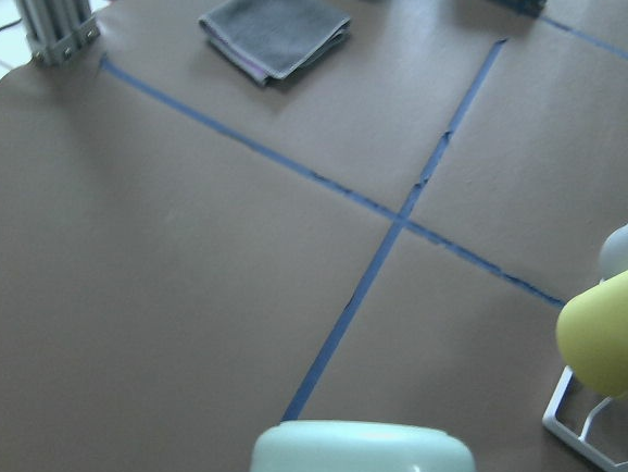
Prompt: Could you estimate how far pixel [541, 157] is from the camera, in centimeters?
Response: 53.5 cm

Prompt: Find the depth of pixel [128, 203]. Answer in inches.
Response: 17.4 in

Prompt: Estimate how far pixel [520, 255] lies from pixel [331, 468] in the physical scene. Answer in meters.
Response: 0.405 m

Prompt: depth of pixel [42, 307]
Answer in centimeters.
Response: 38.5 cm

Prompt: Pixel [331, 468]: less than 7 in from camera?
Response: Yes

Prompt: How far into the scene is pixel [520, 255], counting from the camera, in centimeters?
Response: 46.6 cm

